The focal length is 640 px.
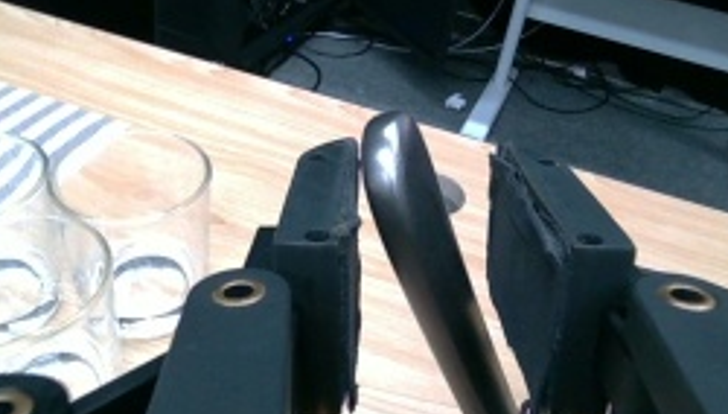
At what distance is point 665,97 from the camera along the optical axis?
197.3 centimetres

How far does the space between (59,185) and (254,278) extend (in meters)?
0.262

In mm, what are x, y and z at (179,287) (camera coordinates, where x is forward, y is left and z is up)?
(320, 92, -40)

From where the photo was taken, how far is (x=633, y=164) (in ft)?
5.412

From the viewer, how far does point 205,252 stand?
12.94 inches

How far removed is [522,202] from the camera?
0.089 meters

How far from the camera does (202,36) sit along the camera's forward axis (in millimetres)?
1649

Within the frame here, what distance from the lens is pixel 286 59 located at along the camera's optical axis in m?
1.875

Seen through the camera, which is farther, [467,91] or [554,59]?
[554,59]

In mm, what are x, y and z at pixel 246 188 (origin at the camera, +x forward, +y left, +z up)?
(432, 80, 13)

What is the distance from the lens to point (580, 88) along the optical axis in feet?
6.382

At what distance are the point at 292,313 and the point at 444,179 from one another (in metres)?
0.400

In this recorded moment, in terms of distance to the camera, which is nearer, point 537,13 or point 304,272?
point 304,272

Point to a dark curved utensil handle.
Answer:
(414, 249)

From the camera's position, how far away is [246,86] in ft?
1.756

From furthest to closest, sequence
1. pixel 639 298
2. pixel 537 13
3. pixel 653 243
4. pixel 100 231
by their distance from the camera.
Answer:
pixel 537 13
pixel 653 243
pixel 100 231
pixel 639 298

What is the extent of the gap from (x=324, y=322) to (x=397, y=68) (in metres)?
1.886
